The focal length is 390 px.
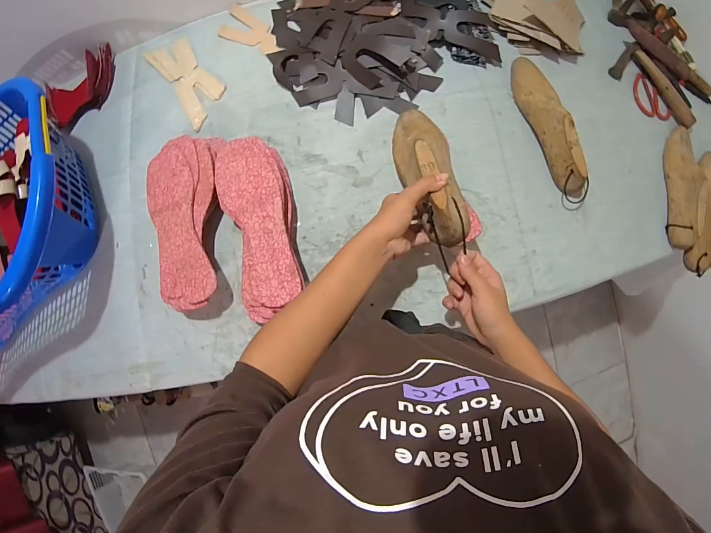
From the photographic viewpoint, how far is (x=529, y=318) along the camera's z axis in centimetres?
126.7

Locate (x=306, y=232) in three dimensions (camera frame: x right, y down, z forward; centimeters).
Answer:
(-7.5, -5.1, 58.6)

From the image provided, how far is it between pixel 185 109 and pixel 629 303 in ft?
4.834

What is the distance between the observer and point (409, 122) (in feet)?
1.813

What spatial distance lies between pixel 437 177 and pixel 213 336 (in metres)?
0.409

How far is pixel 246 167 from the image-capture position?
1.742 feet

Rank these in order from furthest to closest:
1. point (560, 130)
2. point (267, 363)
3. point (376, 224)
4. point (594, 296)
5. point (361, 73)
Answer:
point (594, 296)
point (361, 73)
point (560, 130)
point (376, 224)
point (267, 363)

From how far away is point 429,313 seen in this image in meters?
0.560

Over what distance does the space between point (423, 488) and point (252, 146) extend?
49.4 cm

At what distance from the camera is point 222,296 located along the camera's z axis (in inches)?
22.96

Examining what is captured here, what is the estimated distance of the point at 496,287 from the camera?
0.434m

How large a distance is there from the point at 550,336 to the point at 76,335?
1.393 m

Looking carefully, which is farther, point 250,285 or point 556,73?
point 556,73

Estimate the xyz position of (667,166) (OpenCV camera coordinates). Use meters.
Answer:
(0.581, -0.179, 0.539)

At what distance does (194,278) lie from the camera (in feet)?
1.709

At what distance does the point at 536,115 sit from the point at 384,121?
249 millimetres

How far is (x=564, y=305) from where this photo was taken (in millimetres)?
1263

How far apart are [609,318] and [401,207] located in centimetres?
123.7

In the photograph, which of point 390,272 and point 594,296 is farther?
point 594,296

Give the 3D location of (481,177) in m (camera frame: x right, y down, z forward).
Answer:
(0.197, -0.139, 0.577)

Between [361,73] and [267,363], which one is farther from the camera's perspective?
[361,73]

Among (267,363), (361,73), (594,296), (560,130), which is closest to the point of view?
(267,363)

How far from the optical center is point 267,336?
0.385 m
